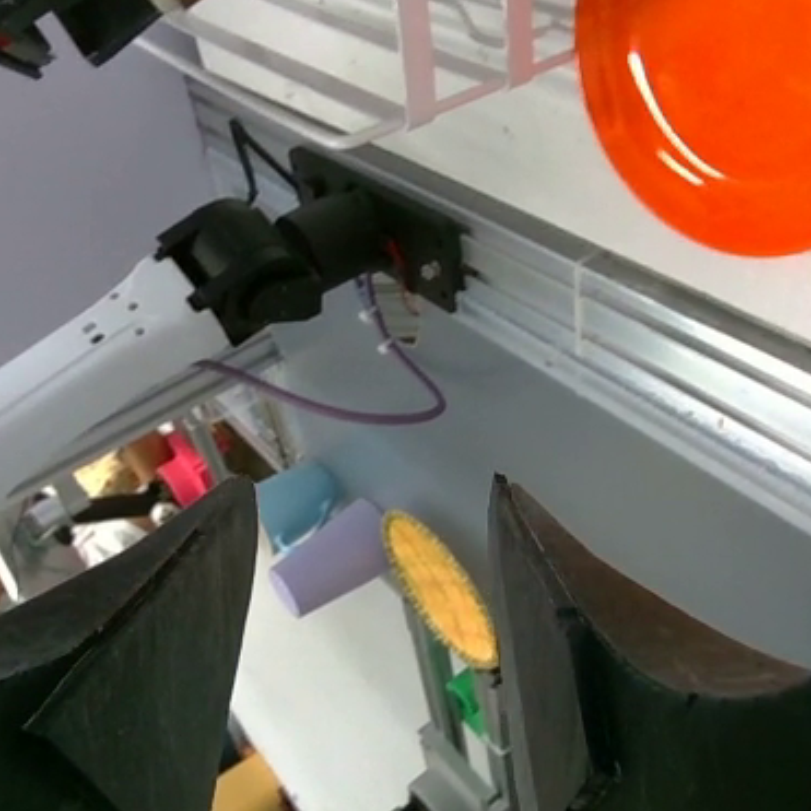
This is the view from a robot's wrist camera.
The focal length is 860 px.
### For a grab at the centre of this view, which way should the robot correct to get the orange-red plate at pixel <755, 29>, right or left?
right

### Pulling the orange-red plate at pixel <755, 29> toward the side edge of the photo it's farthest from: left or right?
left

